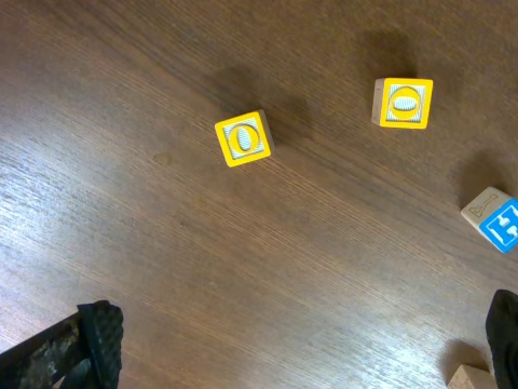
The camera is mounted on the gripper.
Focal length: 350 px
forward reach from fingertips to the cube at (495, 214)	13.8 centimetres
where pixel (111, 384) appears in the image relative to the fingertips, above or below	below
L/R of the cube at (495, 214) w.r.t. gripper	right
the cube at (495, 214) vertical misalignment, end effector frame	down 4.5 centimetres
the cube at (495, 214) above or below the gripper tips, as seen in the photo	above
